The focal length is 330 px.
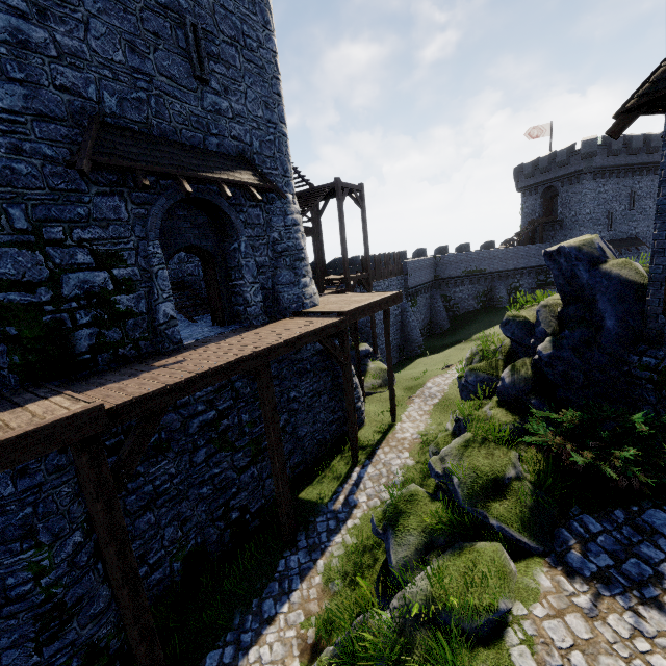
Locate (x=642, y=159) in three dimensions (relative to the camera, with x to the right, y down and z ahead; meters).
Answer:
(33.85, -18.94, 36.41)

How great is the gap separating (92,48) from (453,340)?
103 ft

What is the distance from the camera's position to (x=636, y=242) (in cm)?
3841

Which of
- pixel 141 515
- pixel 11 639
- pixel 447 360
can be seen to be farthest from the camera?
pixel 447 360

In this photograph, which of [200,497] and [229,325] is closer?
[200,497]

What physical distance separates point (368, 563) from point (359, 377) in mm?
9224

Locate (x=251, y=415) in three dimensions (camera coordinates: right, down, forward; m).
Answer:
(-2.71, 2.74, 11.03)

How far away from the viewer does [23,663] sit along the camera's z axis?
236 inches

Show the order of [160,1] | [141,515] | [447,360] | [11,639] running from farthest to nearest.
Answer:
[447,360] > [160,1] > [141,515] > [11,639]

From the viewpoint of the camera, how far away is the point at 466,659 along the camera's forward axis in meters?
4.61

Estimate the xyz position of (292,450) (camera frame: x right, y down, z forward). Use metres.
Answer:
(-1.49, 4.36, 12.41)

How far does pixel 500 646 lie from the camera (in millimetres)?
4691

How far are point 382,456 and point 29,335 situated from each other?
11.1 metres

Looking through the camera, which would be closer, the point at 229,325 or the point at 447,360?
the point at 229,325

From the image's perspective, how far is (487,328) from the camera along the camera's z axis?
108 feet

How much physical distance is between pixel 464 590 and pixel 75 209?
34.6ft

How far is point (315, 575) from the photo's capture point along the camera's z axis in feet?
28.0

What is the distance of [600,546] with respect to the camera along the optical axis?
573cm

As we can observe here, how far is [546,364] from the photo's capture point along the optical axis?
28.5 ft

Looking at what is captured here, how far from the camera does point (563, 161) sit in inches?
1480

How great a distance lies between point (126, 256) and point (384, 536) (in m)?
9.29

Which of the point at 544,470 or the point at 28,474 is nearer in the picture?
the point at 28,474

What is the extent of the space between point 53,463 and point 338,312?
27.3 feet
